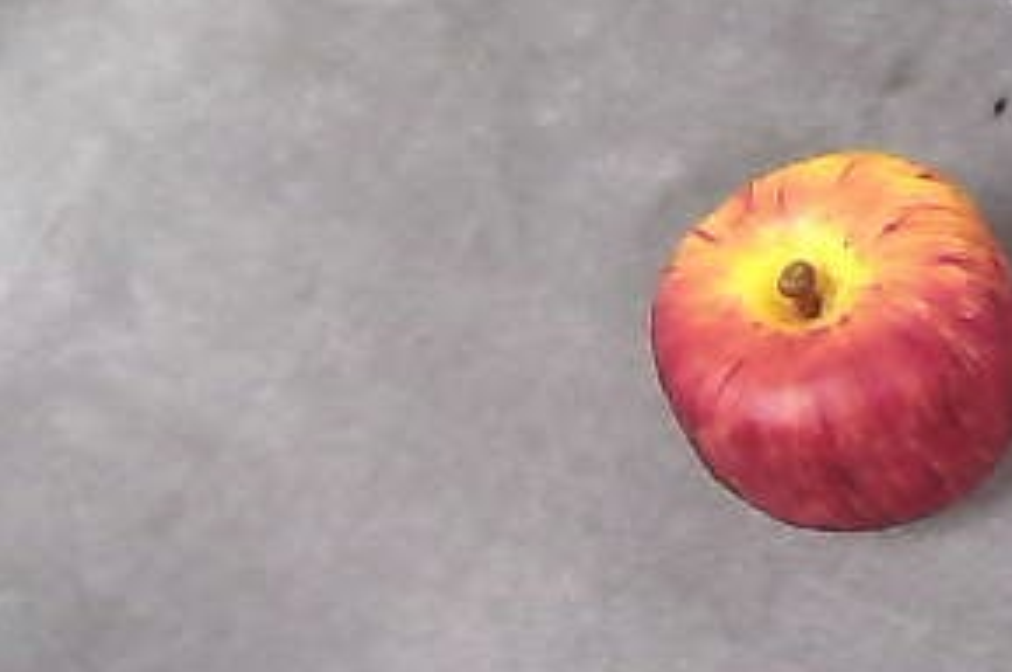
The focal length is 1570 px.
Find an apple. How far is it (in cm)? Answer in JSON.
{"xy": [838, 323], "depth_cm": 29.5}
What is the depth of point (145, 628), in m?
0.414
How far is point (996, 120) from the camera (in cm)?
36.5
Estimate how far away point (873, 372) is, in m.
0.288
